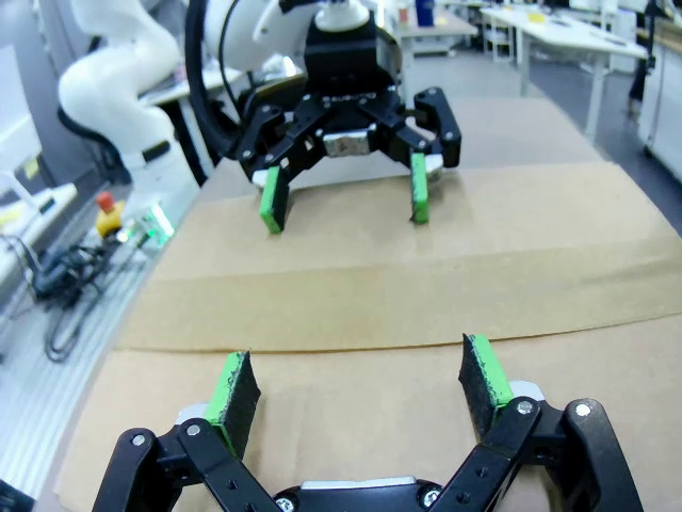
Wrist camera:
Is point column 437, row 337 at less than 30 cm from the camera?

Yes.

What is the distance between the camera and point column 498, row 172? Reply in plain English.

Depth: 24.9 cm.

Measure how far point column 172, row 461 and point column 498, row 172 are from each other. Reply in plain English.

I'd say 25.1 cm.

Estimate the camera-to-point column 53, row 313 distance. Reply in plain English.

Roughly 62.5 cm.

